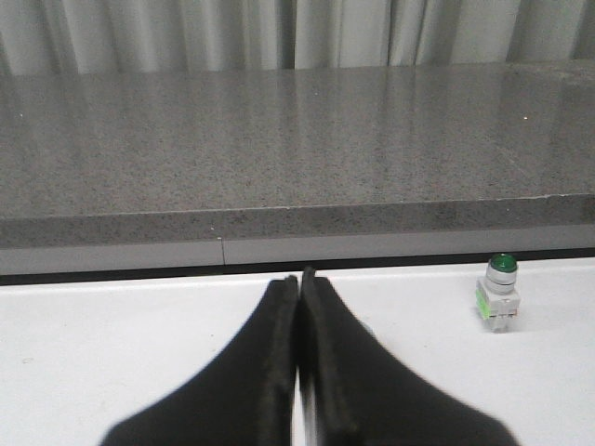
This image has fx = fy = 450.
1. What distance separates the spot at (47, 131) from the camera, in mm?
733 mm
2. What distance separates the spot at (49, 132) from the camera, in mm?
729 mm
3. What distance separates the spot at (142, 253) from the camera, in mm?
543 mm
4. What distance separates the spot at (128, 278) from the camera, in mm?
563 mm
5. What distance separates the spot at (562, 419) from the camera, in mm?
385 mm
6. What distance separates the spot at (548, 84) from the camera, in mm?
892 mm
